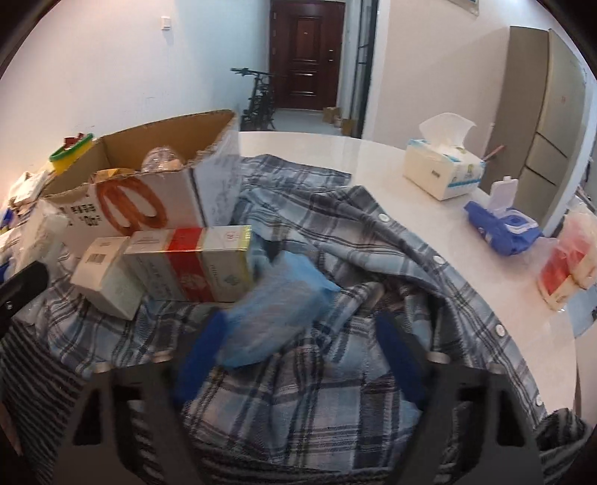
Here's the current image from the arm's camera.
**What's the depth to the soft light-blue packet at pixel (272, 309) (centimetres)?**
~10.8 centimetres

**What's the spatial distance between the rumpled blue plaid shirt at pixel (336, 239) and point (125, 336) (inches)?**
~7.8 inches

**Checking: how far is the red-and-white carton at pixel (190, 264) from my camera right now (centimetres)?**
~13.1 centimetres

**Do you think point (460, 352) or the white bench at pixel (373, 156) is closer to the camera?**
point (460, 352)

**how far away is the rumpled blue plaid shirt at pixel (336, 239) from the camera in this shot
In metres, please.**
~0.204 metres

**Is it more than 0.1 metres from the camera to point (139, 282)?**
yes

